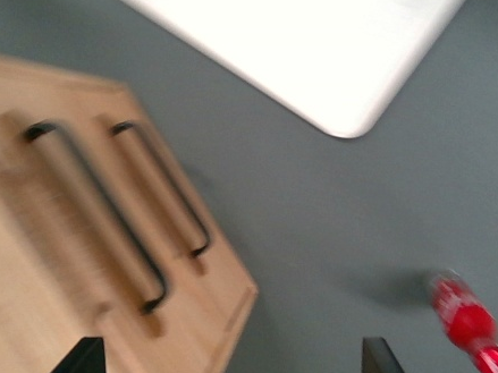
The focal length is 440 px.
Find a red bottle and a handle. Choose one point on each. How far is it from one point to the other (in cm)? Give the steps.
Red bottle: pixel (469, 323), depth: about 45.3 cm
Handle: pixel (44, 127), depth: about 34.6 cm
Gap in the image plane: about 43.3 cm
Depth gap = 45.3 - 34.6 = 10.7 cm
Distance = sqrt(gap in the image plane^2 + depth gap^2) = sqrt(43.3^2 + 10.7^2) = 44.6 cm
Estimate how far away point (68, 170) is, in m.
0.35
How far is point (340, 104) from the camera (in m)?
0.56
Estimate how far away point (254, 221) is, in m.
0.60
